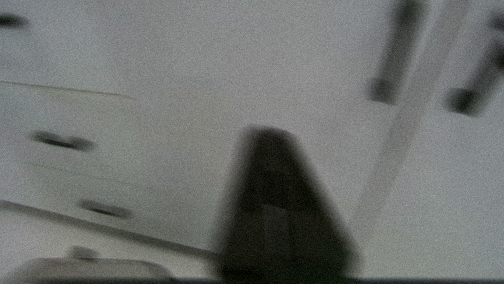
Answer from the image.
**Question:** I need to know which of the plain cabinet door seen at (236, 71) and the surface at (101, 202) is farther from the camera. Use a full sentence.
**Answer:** Given the plain cabinet door seen at (236, 71) and the surface at (101, 202), the farther one from the lens is the surface at (101, 202).

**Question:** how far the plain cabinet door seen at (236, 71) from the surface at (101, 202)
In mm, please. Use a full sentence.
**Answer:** The estimated distance from the surface at (101, 202) to the plain cabinet door seen at (236, 71) is 507 mm.

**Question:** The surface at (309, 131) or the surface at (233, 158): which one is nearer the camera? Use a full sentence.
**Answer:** Of the surface at (309, 131) and the surface at (233, 158), the camera is closer to the surface at (309, 131).

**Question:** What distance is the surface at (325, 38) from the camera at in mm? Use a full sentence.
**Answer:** The surface at (325, 38) has a depth from the camera of 270 mm.

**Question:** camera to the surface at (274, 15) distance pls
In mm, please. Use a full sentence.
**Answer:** In this image, the depth of the surface at (274, 15) is roughly 267 mm.

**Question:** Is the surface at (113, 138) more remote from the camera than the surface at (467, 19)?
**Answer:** yes

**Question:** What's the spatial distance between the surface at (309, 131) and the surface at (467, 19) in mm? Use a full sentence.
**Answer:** The segment joining the surface at (309, 131) and the surface at (467, 19) has a length of 190 mm.

